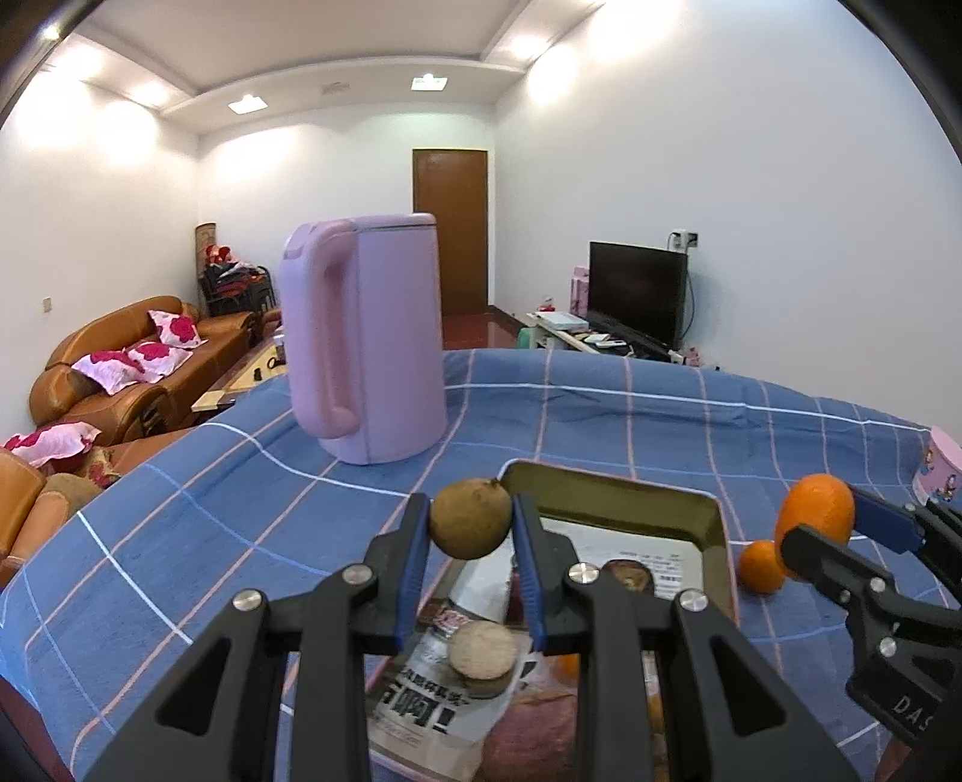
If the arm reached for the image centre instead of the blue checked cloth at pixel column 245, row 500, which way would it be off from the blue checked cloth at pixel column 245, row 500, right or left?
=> right
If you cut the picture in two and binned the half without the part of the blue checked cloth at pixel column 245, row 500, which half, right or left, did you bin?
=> right
